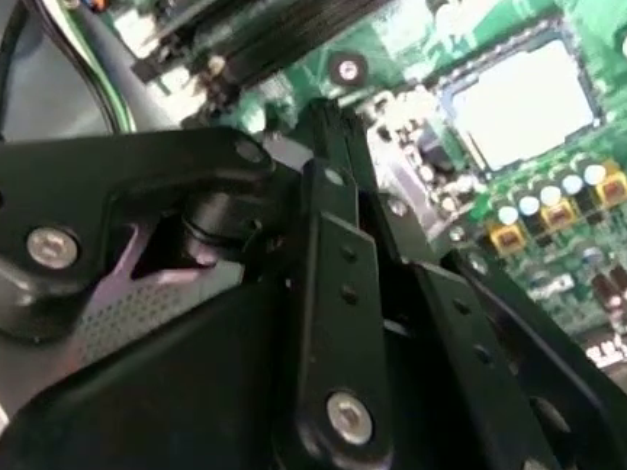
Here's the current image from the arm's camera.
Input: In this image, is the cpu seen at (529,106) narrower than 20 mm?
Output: No.
